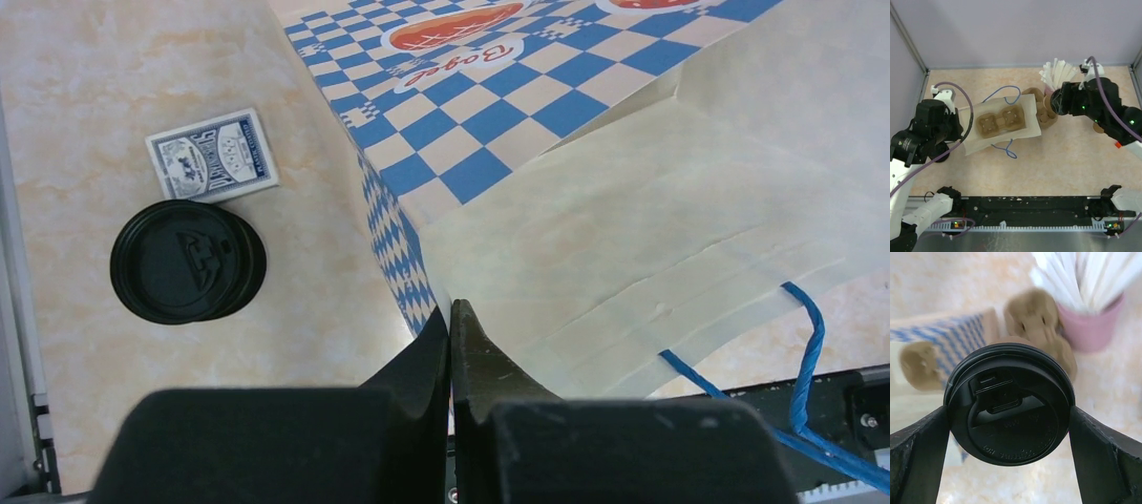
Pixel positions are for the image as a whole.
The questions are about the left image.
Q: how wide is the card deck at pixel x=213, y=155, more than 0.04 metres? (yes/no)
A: yes
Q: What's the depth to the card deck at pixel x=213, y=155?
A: 0.370 metres
